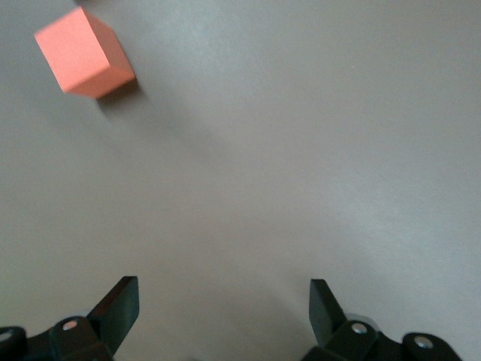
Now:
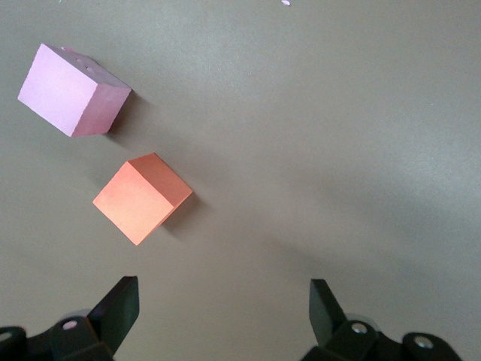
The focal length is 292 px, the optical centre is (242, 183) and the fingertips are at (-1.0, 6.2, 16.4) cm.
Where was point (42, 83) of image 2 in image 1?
out of view
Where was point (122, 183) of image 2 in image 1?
[69, 26]
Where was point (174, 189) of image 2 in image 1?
[117, 59]
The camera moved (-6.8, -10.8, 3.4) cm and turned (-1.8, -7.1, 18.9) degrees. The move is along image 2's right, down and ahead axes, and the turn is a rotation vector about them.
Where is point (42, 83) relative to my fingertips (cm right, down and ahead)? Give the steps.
In image 1: out of view, so can't triangulate
Depth ~ 26.4 cm
Right of the camera ~ -18.3 cm
Down from the camera ~ -9.2 cm
From the fingertips = (right, down, depth) - fingertips = (-18.3, -9.2, 26.4) - (-1.0, 6.2, 16.4) = (-17.3, -15.4, 10.0) cm
Between the fingers? no
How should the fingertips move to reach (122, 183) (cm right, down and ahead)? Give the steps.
In image 1: (69, 26)
Lens distortion: small
Corrected for the turn = (69, 26) rotated by (1.8, 7.1, -18.9) degrees = (73, 81)
Shift in y = 81 - 183 = -102 px
Pixels from centre = 81 - 183 = -102 px
Depth = (focal length * move down - pixels from centre * move ahead) / shift = (292 * (-10.8) - (-102) * 3.4) / (-102) = (-3153.6 - (-346.8)) / (-102) = -2806.8 / (-102) = 27.5 cm
Right of the camera = (x - centre x) * depth / focal length = (122 - 242) * 27.5 / 292 = -11.3 cm
Down from the camera = (y - centre y) * depth / focal length = (183 - 183) * 27.5 / 292 = 0.0 cm
From the fingertips = (right, down, depth) - fingertips = (-11.3, 0.0, 27.5) - (-1.0, 6.2, 16.4) = (-10.3, -6.2, 11.1) cm
Between the fingers? no
